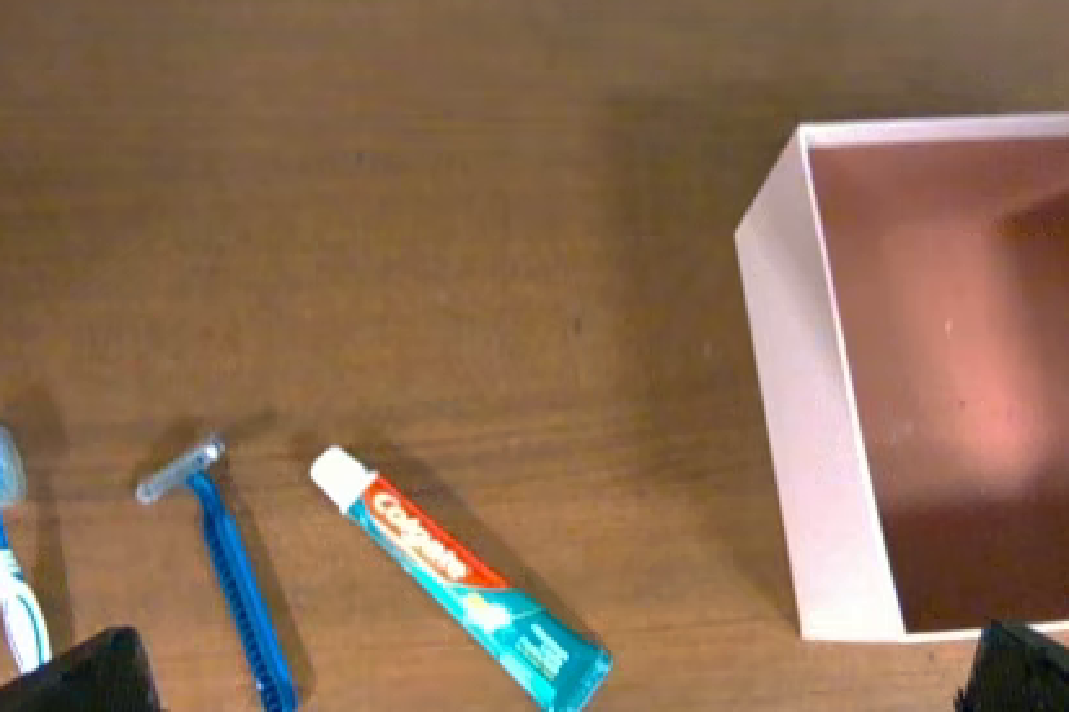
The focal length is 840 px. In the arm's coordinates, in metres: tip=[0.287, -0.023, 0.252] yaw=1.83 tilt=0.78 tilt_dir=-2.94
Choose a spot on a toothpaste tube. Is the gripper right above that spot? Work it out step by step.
Toothpaste tube: at (557, 666)
Going straight down, the gripper lands at: (526, 658)
Gap right in the image ≈ 0.013 m
Gap up in the image ≈ -0.002 m
Image right, in the arm's axes = (cos(yaw), sin(yaw)) = (cos(1.83), sin(1.83)) = (-0.256, 0.967)
Image up, in the arm's axes = (-sin(yaw), cos(yaw)) = (-0.967, -0.256)
Move = gap right × image right + gap up × image up = 0.013 × (-0.256, 0.967) + (-0.002) × (-0.967, -0.256) = (-0.001, 0.013) m
Goal = tip + move = (0.287, -0.023) + (-0.001, 0.013) = (0.286, -0.010) m
Length of the move = √((-0.001)² + 0.013²) = 0.013 m
Lined up (within 0.02 m)? 0.013 < 0.02, so yes
